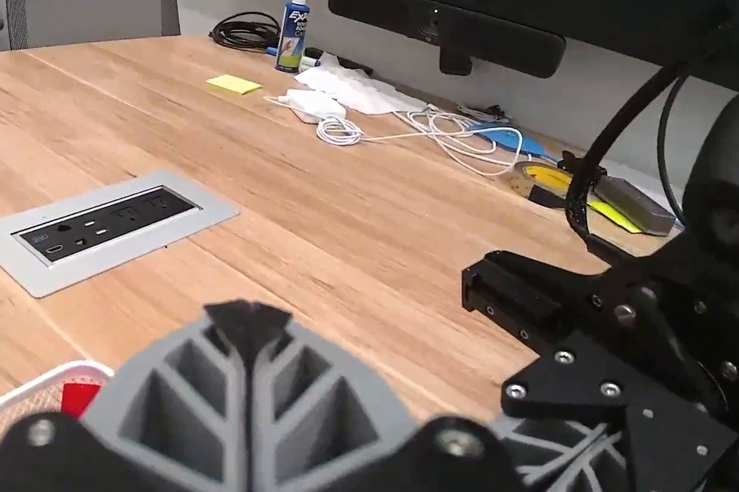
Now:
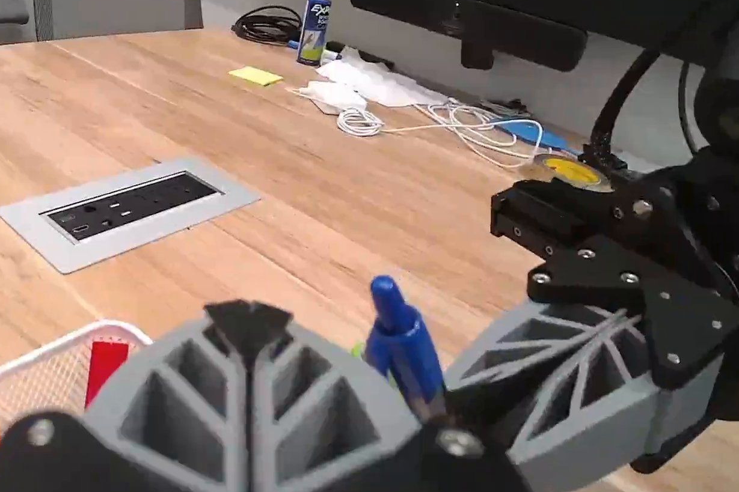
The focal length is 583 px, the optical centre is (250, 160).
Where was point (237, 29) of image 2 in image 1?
[214, 35]
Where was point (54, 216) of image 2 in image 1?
[26, 236]
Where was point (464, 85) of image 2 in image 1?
[443, 90]
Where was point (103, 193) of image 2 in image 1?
[78, 210]
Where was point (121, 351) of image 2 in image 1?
[93, 390]
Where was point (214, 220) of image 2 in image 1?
[191, 236]
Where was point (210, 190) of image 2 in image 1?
[188, 205]
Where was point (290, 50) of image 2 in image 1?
[269, 57]
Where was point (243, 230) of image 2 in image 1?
[221, 247]
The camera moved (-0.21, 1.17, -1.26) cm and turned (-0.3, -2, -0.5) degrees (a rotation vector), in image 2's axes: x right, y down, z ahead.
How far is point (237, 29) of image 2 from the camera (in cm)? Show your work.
In image 1: (214, 35)
Lens distortion: small
With the camera's turn undone = (214, 35) rotated by (0.3, 2, 0.5) degrees = (235, 32)
Shift in y = 32 - 29 = 3 px, too small to triangulate
Estimated depth ~ 139.7 cm
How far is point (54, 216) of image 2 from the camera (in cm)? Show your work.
In image 1: (26, 236)
Lens distortion: small
With the camera's turn undone = (26, 236) rotated by (0.3, 2, 0.5) degrees = (49, 230)
Shift in y = 230 - 216 = 14 px
Pixels from centre = 230 - 160 = 70 px
Depth = (focal length * move down - pixels from centre * move ahead) / shift = (583 * 1.17 - 70 * (-1.26)) / 14 = (682.11 - (-88.2)) / 14 = 770.31 / 14 = 55.0 cm
